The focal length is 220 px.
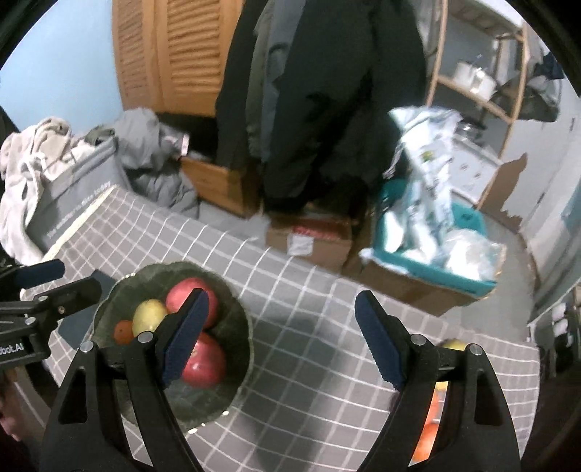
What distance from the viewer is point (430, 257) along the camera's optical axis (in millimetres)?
427

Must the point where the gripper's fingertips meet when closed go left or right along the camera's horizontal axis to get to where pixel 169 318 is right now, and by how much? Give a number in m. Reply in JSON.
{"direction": "left", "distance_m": 0.048}

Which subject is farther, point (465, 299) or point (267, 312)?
point (465, 299)

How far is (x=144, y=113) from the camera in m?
0.622

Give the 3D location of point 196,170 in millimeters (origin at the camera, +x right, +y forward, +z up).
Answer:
(-344, 839, 263)

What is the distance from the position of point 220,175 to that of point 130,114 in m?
0.445

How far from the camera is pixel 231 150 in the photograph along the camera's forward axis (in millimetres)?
559

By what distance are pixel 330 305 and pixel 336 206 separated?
581 mm

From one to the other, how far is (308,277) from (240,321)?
121 millimetres

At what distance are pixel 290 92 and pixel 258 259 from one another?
317 millimetres

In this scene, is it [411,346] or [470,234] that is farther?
[470,234]

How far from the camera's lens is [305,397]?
21.5cm

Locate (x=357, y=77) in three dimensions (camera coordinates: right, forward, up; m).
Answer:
(0.150, 0.344, 0.311)

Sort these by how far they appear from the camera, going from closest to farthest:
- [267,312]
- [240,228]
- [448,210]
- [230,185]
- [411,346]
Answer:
[411,346], [267,312], [448,210], [230,185], [240,228]

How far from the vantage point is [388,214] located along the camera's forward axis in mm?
515

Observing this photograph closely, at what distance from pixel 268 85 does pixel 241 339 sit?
0.473 meters

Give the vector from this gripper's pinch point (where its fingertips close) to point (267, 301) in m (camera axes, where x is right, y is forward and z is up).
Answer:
(-0.021, 0.183, -0.059)

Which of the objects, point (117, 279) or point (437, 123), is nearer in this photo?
point (117, 279)

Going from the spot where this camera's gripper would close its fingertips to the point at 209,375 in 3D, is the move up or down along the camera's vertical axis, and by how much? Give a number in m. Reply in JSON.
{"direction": "down", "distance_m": 0.120}

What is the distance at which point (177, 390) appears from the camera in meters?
0.222

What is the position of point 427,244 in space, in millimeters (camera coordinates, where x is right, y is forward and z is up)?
(335, 432, -22)

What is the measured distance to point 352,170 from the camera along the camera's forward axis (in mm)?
518

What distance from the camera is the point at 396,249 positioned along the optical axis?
0.455 meters

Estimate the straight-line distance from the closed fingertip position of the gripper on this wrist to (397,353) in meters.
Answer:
0.077

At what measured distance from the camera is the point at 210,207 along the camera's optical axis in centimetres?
95.2

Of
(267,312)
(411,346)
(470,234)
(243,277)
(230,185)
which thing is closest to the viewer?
(411,346)

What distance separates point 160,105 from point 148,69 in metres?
0.172
